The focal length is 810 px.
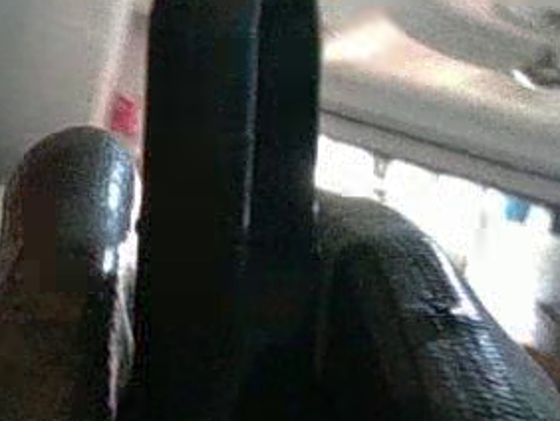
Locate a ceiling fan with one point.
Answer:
(547, 66)

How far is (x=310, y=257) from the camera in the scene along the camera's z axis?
0.076 metres

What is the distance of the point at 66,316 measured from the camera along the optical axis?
0.064 m

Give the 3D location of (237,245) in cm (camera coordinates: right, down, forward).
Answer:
(-0.4, 0.3, 7.4)

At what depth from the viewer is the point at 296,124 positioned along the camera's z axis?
0.082m

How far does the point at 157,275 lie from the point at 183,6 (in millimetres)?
26

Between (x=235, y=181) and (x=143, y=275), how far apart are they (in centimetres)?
1.2

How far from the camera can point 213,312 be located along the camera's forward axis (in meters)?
0.073

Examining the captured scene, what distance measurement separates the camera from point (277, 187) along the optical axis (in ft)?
0.257

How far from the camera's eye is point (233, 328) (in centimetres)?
7.3

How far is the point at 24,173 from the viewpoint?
3.29 inches

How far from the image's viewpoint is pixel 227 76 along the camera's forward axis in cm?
7.5

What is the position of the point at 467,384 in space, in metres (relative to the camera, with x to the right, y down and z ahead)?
(0.013, 0.012, 0.062)
